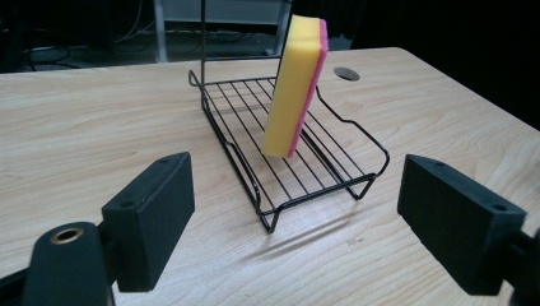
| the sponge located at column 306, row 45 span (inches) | 5 |
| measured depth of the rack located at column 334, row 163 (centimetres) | 33 |
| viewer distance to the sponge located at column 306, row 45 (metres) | 0.19 |
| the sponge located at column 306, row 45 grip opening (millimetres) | 28 |
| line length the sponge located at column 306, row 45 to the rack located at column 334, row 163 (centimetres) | 17 |
